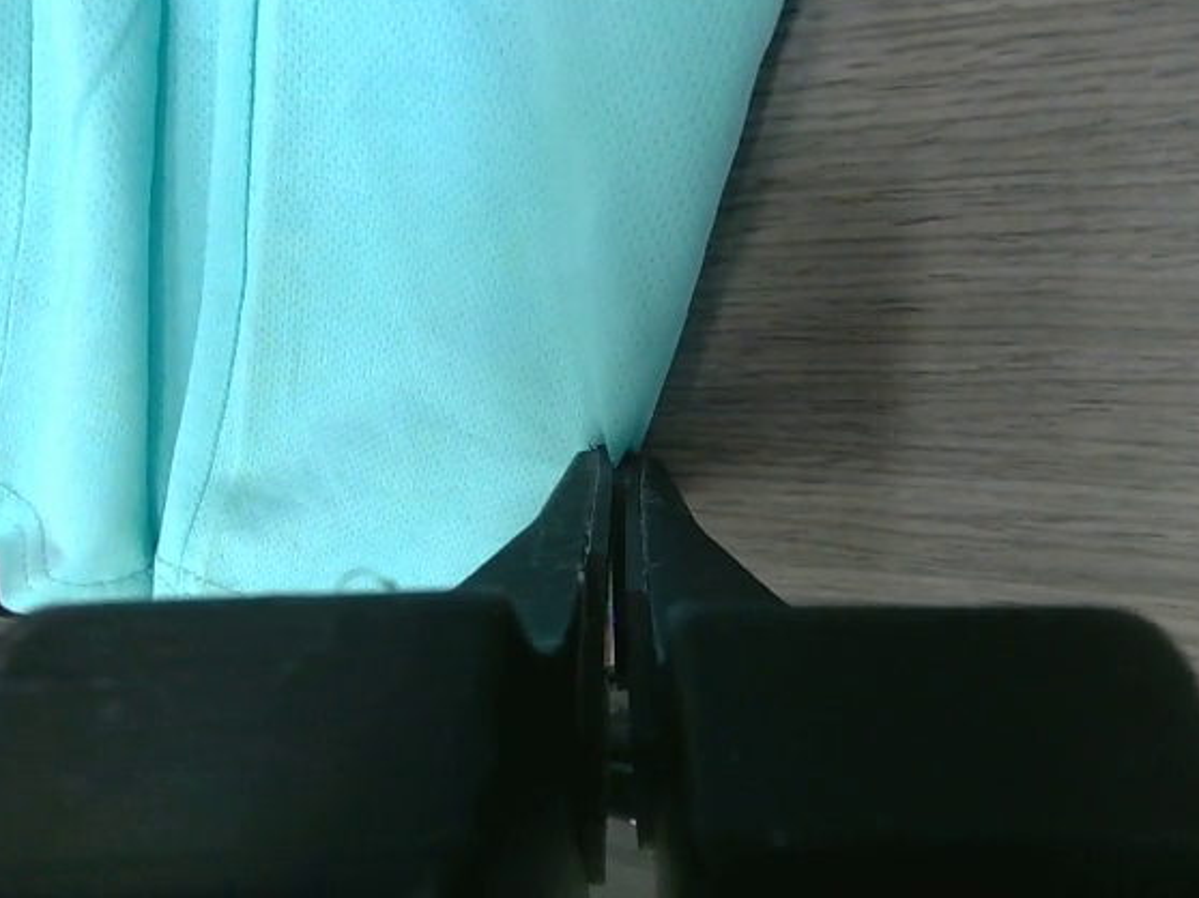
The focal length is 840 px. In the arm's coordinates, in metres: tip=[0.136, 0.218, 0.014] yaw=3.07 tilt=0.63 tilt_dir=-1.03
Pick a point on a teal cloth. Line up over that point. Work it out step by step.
Teal cloth: pixel (338, 162)
Where the gripper would land: (623, 482)
Gap right in the picture ≈ -0.051 m
Gap up in the picture ≈ 0.053 m
Picture right, in the arm's axes = (cos(yaw), sin(yaw)) = (cos(3.07), sin(3.07)) = (-0.997, 0.072)
Picture up, in the arm's axes = (-sin(yaw), cos(yaw)) = (-0.072, -0.997)
Move = gap right × picture right + gap up × picture up = -0.051 × (-0.997, 0.072) + 0.053 × (-0.072, -0.997) = (0.047, -0.057) m
New position = tip + move = (0.136, 0.218) + (0.047, -0.057) = (0.183, 0.161) m
Distance to move = √(0.047² + (-0.057)²) = 0.074 m
Lined up before moving (within 0.02 m)? 0.074 ≥ 0.02, so no
